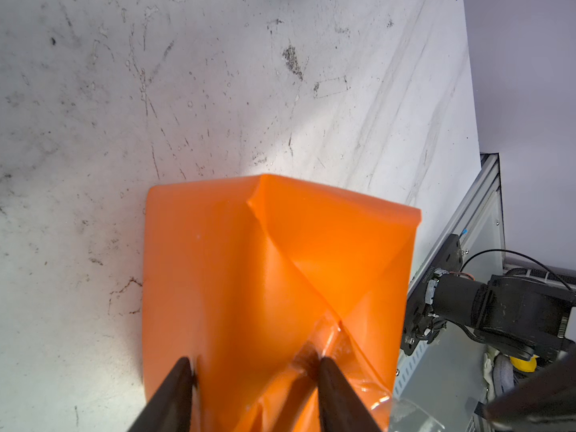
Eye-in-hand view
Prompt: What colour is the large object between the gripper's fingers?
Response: Bright orange

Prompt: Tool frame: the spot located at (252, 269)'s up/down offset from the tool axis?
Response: up 0.044 m

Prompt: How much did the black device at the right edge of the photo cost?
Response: I can't tell its price from the photo.

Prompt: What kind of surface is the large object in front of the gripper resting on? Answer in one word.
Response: Table

